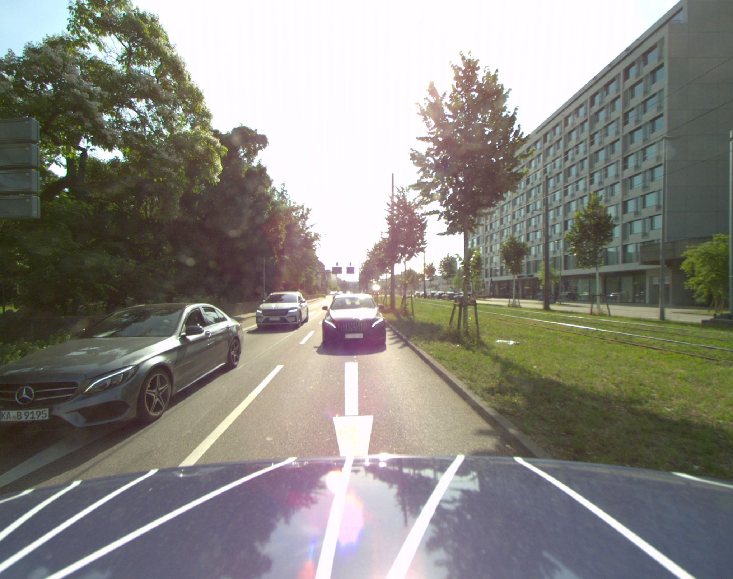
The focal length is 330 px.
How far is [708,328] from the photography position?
13.0m

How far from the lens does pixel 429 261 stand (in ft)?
195

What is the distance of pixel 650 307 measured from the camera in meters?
34.7

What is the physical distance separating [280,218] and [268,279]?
11783 mm

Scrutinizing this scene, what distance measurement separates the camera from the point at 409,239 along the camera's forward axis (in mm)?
18120

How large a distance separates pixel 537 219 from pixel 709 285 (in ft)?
130

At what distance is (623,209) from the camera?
43765mm

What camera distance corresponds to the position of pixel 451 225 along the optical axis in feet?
28.9

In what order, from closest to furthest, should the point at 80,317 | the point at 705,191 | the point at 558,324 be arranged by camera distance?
the point at 80,317, the point at 558,324, the point at 705,191

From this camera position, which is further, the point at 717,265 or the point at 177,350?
the point at 717,265

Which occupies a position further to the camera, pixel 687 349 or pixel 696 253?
pixel 696 253

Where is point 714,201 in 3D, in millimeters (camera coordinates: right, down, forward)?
(38044, -9667, 38145)

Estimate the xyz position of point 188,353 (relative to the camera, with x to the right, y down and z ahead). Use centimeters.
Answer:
(-276, 99, 488)

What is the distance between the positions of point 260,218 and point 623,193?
152ft

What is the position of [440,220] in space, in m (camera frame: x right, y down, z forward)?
(2.03, -1.92, 9.26)

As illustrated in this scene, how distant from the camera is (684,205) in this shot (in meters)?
38.0

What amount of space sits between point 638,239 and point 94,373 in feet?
173

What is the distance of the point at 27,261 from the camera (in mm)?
11054

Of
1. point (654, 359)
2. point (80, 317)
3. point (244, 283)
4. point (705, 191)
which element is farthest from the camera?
point (705, 191)

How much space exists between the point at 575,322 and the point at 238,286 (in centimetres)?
2256

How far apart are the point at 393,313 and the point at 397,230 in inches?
218

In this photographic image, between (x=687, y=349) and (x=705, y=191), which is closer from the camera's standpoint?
(x=687, y=349)

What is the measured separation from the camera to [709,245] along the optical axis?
89.7ft
